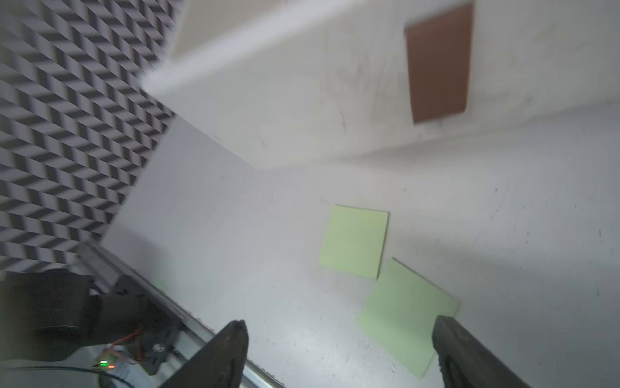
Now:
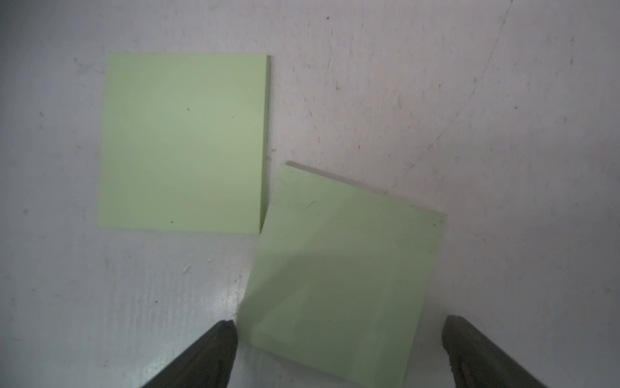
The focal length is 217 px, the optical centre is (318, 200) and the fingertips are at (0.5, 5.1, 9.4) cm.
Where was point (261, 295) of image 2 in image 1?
[367, 305]
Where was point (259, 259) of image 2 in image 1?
[374, 291]
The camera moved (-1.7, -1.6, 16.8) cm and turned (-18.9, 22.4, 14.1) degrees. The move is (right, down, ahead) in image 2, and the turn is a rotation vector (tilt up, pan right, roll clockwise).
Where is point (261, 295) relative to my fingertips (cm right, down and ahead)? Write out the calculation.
Match in image 1: (367, 305)
Lens distortion: small, but non-square pixels can throw off triangulation
Depth by eye ≈ 9.7 cm
Right of the camera ≈ -2.6 cm
Down from the camera ≈ 4.0 cm
Offset = (right, down, depth) - fingertips = (-2.6, 4.0, 9.7) - (0.5, 5.1, 9.4) = (-3.1, -1.1, 0.3) cm
If I closed now, would that point be between the fingertips? maybe
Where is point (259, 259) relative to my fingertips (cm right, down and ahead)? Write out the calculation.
Match in image 1: (374, 291)
Lens distortion: small, but non-square pixels can throw off triangulation
Depth by eye ≈ 9.7 cm
Right of the camera ≈ -2.7 cm
Down from the camera ≈ 2.5 cm
Offset = (right, down, depth) - fingertips = (-2.7, 2.5, 9.7) - (0.5, 5.1, 9.4) = (-3.2, -2.6, 0.3) cm
If I closed now, would that point be between the fingertips? no
